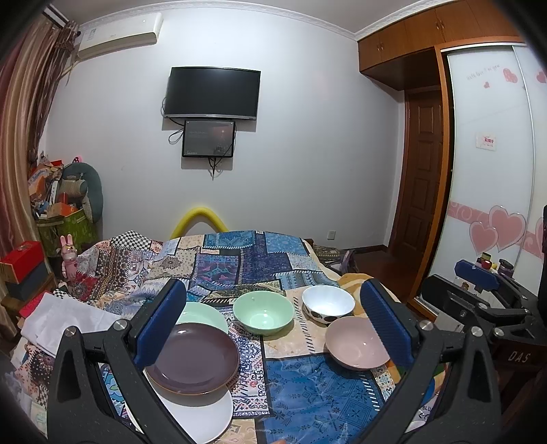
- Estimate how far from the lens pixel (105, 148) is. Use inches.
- Close to 48.9 in.
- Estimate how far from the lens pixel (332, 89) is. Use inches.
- Close to 66.5 in.
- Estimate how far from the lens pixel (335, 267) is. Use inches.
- Close to 67.3 in.
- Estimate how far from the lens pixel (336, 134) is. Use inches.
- Close to 72.0 in.
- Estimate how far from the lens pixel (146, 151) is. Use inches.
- Close to 54.4 in.
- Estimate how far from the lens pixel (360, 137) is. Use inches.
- Close to 75.6 in.
